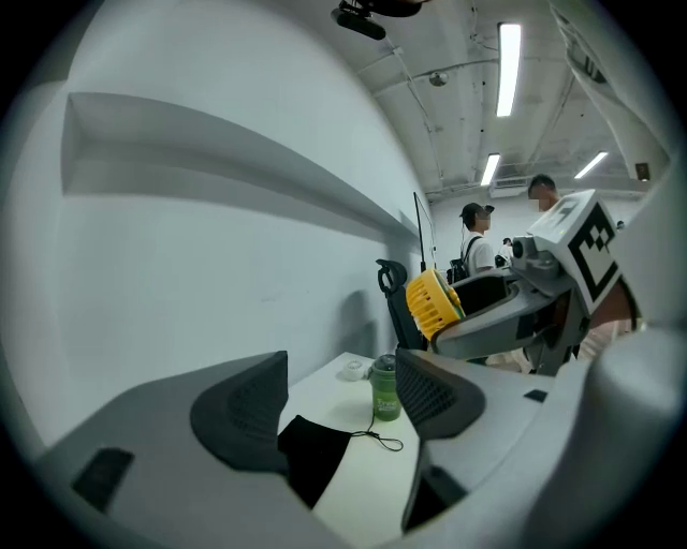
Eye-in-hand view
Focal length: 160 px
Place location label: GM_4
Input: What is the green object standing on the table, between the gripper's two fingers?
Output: A green cup with a lid
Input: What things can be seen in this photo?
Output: Gripper fingers, table, green cup, black pouch or cloth, small white object, yellow ribbed part, black-and-white marker, people, ceiling lights
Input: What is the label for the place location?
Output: The place location is labelled GM_4.
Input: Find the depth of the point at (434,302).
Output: about 12.4 centimeters
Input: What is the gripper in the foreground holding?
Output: Nothing, its jaws are open
